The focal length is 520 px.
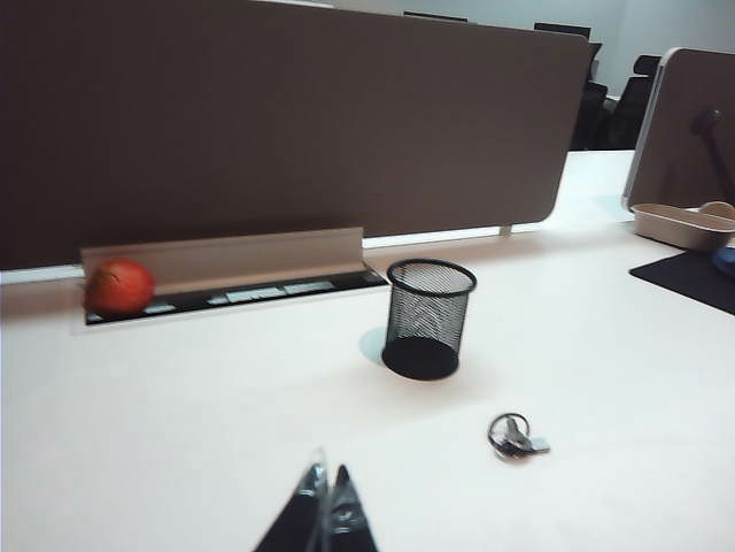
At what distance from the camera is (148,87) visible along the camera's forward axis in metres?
0.606

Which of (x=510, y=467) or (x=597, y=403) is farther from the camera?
(x=597, y=403)

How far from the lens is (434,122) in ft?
2.593

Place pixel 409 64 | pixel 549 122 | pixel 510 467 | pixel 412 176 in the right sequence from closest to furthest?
pixel 510 467
pixel 409 64
pixel 412 176
pixel 549 122

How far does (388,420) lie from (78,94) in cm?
48.8

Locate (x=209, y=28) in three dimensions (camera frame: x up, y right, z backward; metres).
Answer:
(0.288, -0.194, -0.605)

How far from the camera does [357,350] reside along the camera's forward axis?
566mm

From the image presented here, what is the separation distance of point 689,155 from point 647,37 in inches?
139.61

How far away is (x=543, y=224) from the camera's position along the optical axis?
1.062 metres

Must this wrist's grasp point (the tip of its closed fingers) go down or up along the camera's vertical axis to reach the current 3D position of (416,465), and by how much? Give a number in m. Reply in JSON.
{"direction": "down", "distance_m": 0.111}

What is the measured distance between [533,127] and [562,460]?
0.610 meters

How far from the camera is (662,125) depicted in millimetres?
1024

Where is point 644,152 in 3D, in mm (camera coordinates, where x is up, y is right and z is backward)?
(248, 532, -1043)

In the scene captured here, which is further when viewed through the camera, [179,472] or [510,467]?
[510,467]

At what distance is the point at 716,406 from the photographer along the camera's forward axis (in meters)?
0.521

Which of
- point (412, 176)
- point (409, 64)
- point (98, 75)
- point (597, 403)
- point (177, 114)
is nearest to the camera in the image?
point (597, 403)

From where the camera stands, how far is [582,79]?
2.881 ft

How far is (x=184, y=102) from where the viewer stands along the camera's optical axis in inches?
24.78

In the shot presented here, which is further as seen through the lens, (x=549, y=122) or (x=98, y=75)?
(x=549, y=122)

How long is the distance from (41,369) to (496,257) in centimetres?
64.9

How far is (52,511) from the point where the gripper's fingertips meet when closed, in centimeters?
34.9

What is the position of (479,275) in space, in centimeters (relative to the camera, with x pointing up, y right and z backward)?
(0.3, 15.4, -78.8)

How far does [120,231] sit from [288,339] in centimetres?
27.8

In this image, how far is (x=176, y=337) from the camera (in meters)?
0.563

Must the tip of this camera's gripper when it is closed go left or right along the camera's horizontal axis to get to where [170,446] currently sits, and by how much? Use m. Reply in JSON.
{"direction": "left", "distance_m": 0.154}

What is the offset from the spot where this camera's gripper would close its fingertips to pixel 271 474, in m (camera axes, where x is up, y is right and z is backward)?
(-0.110, -0.070, -0.299)

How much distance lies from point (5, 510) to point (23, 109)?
0.423 m
